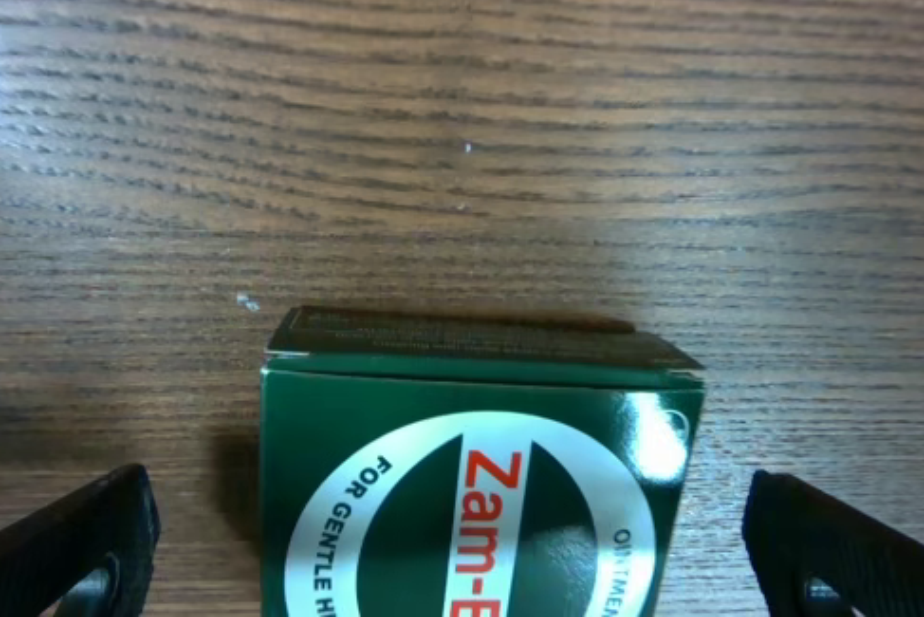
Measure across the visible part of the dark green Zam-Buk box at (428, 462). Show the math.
True size ≈ 6.0 cm
Opposite edges: (262, 462), (685, 462)
Size in the image = 685 - 262 = 423 px
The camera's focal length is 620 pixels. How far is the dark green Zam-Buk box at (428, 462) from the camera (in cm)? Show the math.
Distance from the camera = focal length * true size / size in the image = 620 * 6.0 / 423 = 8.8 cm
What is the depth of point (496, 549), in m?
0.089
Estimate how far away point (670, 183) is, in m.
0.106
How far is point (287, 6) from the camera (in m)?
0.093
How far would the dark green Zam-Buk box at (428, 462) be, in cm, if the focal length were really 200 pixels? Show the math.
Distance from the camera = focal length * true size / size in the image = 200 * 6.0 / 423 = 2.8 cm
